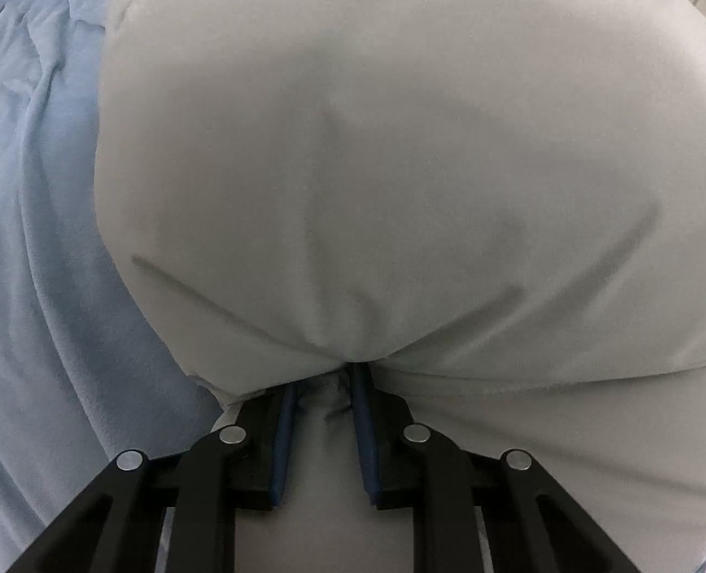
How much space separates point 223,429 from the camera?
72 millimetres

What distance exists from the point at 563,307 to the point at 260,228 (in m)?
0.077

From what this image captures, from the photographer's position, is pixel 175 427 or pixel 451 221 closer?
pixel 451 221

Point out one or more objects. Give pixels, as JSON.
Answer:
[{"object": "white garment", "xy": [431, 160]}]

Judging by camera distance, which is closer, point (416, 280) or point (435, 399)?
point (416, 280)

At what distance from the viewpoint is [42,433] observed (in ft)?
0.245

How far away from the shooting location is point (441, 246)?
0.223 feet

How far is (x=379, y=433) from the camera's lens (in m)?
0.076

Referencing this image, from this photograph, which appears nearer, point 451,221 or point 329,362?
point 451,221

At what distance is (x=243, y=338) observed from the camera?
7.9 centimetres

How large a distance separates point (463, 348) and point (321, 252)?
0.046m

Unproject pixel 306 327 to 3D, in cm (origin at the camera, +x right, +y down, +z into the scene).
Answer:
(-1.1, 0.9, 7.7)

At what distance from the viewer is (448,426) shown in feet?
0.318

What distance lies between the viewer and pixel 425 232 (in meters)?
0.066

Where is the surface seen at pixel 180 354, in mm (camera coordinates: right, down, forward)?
(-45, 18, 80)

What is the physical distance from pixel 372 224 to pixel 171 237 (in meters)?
0.042

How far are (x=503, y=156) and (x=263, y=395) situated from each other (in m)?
0.082

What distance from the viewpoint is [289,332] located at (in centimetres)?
7.8
